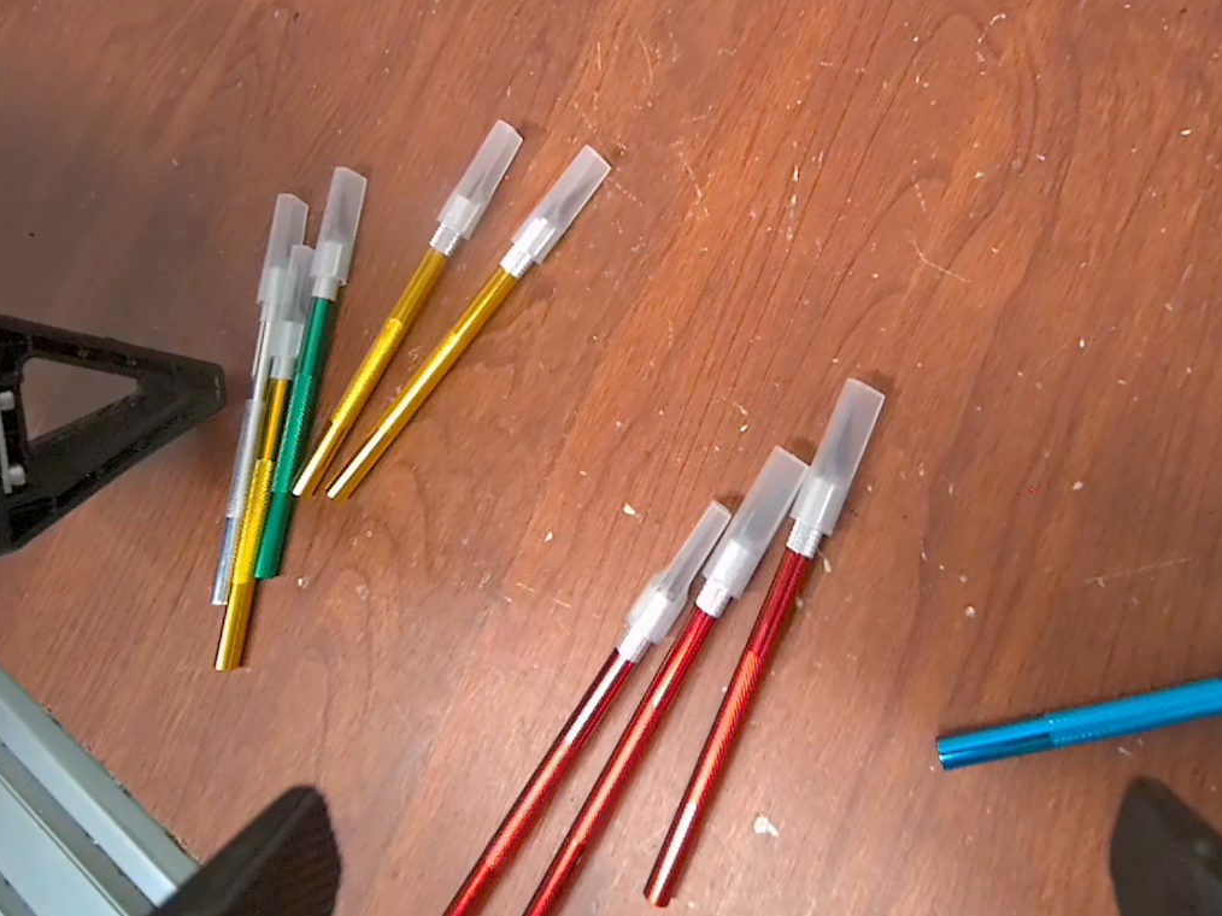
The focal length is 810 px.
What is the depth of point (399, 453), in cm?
27.4
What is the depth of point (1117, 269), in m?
0.221
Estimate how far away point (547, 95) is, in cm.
29.3
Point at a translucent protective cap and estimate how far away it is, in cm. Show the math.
Position in the image: (536, 236)
Endpoints: (508, 273), (600, 155)
Span in pixels = √((600 - 508)² + (273 - 155)²) = 150 px
Physical span ≈ 4.8 cm
Depth = focal length · physical span / span in pixels = 810 · 4.8 / 150 = 25.9 cm
